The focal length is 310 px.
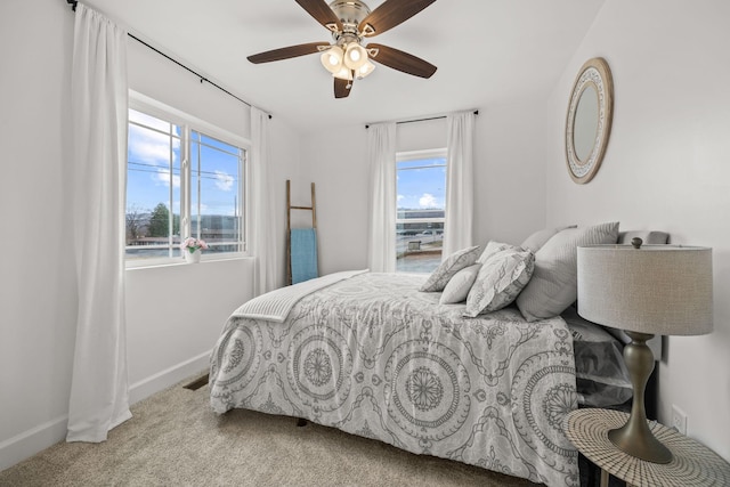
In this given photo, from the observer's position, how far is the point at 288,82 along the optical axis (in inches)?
113

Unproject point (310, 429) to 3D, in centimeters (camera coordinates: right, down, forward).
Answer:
(-32, 108, 182)

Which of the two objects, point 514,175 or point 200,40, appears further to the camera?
point 514,175

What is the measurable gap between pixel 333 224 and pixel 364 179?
71 centimetres

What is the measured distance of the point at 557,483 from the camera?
1264mm

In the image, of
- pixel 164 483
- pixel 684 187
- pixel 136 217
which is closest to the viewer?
pixel 684 187

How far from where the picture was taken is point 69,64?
5.91ft

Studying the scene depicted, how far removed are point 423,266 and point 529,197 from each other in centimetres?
140

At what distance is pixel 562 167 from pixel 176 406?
351cm

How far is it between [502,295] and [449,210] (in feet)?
6.89

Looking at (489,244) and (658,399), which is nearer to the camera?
(658,399)

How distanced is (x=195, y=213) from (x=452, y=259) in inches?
88.9

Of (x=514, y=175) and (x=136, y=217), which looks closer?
(x=136, y=217)

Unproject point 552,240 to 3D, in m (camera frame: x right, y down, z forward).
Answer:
(1.05, -0.02, 1.75)

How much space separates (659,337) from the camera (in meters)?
1.31

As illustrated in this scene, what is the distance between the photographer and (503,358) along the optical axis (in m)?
1.41

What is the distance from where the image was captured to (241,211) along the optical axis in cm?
338

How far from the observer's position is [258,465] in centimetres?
154

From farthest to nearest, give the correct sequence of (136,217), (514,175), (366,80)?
(514,175)
(366,80)
(136,217)

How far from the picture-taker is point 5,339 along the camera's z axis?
1.57 m

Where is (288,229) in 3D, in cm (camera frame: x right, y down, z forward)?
(-97, -17, 393)

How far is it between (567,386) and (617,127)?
139cm

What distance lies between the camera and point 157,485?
142 centimetres
